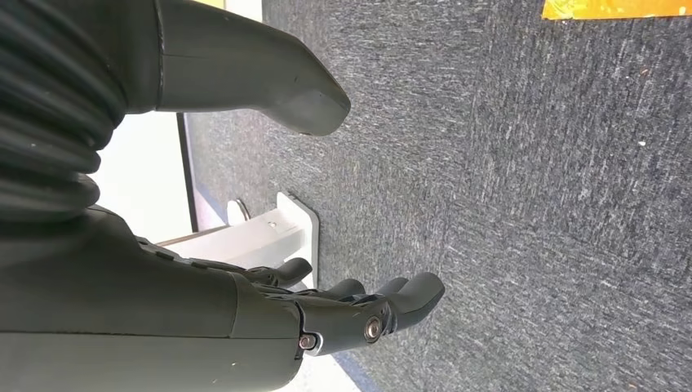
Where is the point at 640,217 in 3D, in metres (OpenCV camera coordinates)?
(0.452, 0.026, 0.532)

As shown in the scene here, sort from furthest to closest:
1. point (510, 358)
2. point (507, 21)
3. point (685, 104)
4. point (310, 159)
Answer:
point (310, 159), point (510, 358), point (507, 21), point (685, 104)

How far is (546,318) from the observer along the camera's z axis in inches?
27.25

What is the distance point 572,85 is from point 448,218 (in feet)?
1.267

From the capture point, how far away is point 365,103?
104.3cm

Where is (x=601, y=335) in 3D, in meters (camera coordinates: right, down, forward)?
(0.451, 0.237, 0.611)

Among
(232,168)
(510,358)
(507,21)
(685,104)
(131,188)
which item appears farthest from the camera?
(131,188)

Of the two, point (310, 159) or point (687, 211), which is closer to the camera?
point (687, 211)

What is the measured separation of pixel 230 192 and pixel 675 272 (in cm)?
238.9

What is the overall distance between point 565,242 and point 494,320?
264 millimetres

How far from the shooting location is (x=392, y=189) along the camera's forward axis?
1016 mm

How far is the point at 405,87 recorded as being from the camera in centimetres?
89.0

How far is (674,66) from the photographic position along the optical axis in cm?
47.0

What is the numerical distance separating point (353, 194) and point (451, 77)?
1.727ft

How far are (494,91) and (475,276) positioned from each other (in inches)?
16.37

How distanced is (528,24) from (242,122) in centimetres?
166.0

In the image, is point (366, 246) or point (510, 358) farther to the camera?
point (366, 246)

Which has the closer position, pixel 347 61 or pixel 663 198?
pixel 663 198

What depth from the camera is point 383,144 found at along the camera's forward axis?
1.006 metres

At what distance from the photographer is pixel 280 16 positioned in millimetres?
1382

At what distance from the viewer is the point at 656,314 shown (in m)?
0.539

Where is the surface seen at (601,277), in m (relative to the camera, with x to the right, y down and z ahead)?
(0.438, 0.131, 0.594)

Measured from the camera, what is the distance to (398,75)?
904 millimetres
